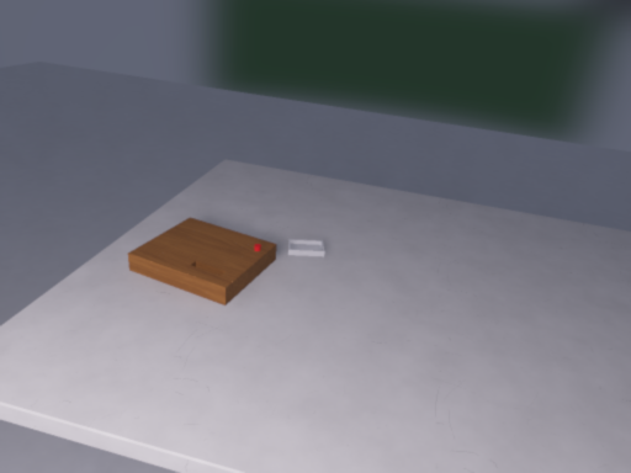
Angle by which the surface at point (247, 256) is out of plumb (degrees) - 90°
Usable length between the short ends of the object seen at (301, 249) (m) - 0.06 meters
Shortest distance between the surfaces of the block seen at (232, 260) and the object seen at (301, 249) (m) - 0.03 meters
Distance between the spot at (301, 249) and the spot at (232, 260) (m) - 0.16 meters
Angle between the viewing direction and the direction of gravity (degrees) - 62°
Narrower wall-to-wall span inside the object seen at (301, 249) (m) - 0.04 meters
